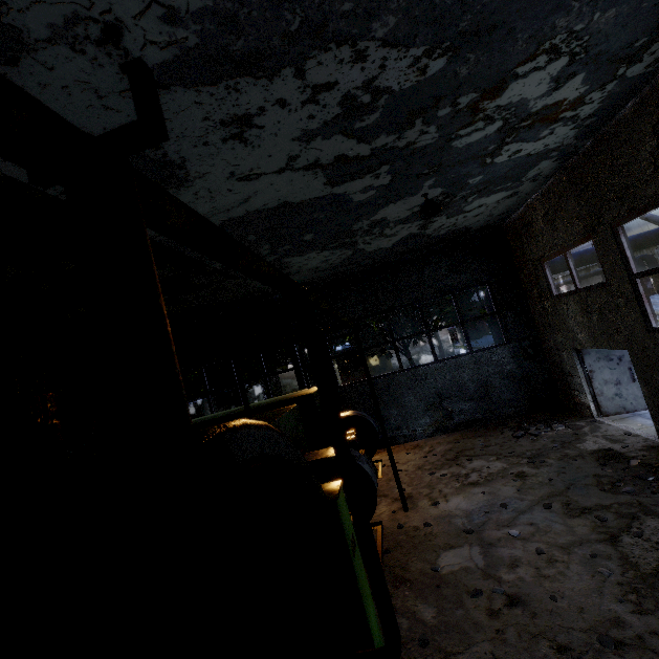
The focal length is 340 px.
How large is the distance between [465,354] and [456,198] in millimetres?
6190

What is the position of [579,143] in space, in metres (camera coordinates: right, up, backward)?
(5.38, 4.01, -7.22)

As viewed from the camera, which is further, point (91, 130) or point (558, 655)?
point (558, 655)

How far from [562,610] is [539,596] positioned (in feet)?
1.05

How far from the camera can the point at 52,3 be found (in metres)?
2.40

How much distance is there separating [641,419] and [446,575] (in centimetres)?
806

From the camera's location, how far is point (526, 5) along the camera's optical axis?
138 inches

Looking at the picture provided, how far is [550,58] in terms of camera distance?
438 centimetres

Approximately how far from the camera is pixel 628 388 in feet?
32.4

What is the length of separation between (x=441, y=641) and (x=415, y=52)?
715cm

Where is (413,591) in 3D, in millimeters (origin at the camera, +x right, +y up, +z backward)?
(1327, -4152, -5344)

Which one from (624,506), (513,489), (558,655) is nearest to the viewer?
(558,655)

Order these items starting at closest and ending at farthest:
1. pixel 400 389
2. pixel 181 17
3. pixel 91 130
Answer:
pixel 181 17
pixel 91 130
pixel 400 389

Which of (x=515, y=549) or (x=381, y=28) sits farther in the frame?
(x=515, y=549)

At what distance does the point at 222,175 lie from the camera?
4.91 metres

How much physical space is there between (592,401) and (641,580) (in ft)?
23.0

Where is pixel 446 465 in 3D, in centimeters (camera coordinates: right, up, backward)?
(338, -393, -972)

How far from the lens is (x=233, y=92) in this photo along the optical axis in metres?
3.56

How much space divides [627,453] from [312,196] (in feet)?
29.5

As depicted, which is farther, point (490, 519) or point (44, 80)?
point (490, 519)

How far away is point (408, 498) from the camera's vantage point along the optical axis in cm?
842

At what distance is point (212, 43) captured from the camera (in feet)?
9.80

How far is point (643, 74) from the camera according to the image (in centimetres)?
535
